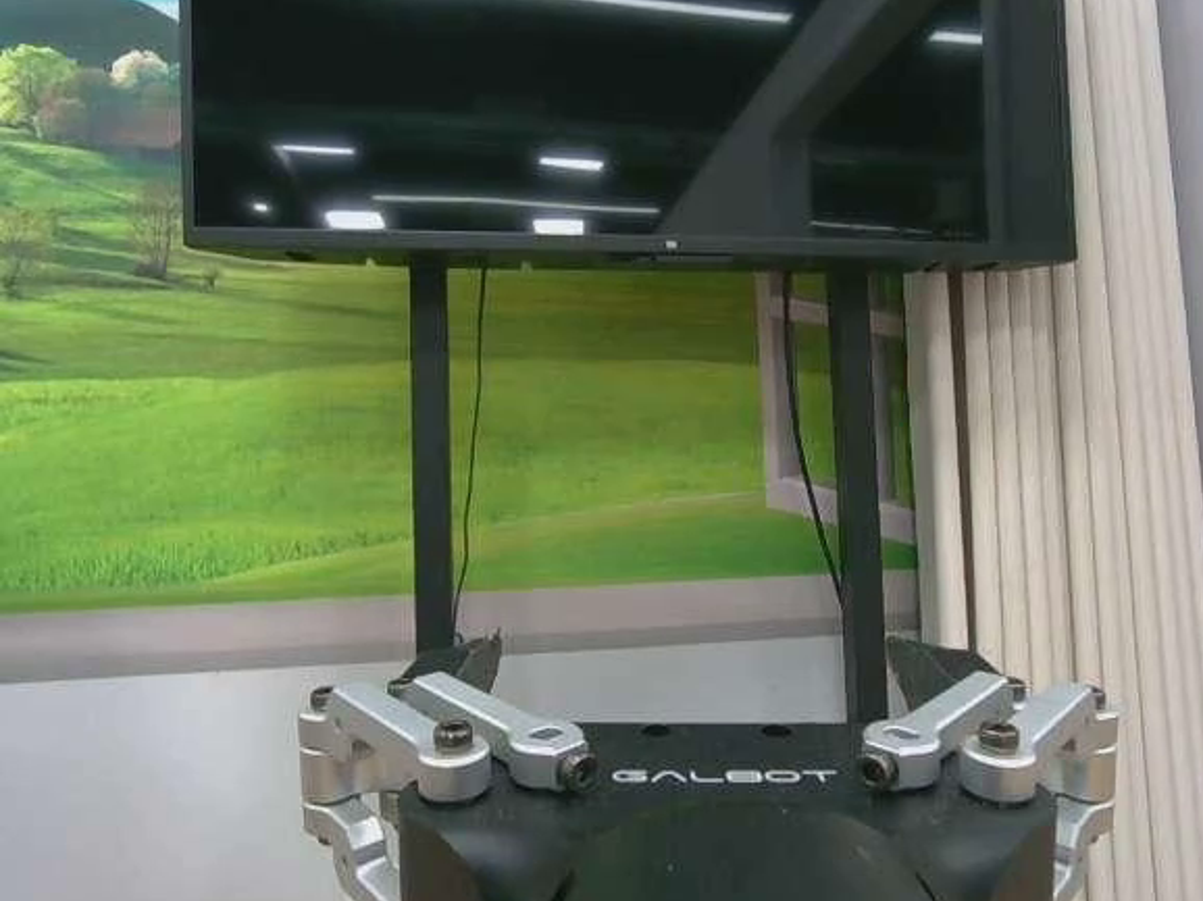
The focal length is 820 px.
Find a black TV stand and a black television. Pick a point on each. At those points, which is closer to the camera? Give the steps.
Black TV stand: pixel (848, 284), depth ≈ 102.3 cm
Black television: pixel (783, 115), depth ≈ 89.3 cm
Depths: 89.3 < 102.3
Closer to the camera: black television
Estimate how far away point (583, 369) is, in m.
1.098
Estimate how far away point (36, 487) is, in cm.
101.0
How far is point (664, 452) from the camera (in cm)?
110.7
